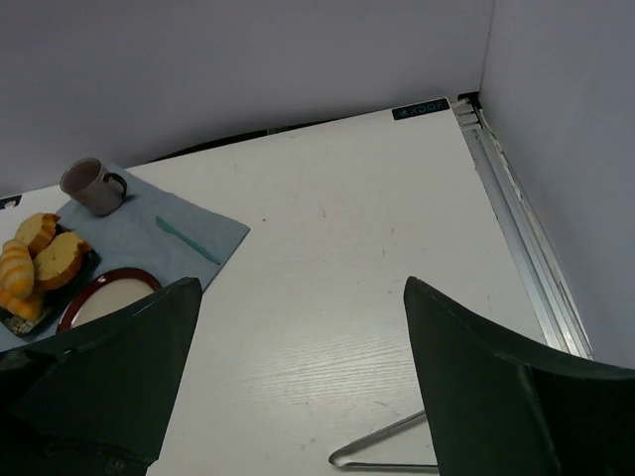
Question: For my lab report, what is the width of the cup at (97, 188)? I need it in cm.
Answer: 8.5 cm

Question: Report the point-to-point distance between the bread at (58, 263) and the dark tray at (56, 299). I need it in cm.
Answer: 6.8 cm

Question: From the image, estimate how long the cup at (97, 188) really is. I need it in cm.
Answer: 12.1 cm

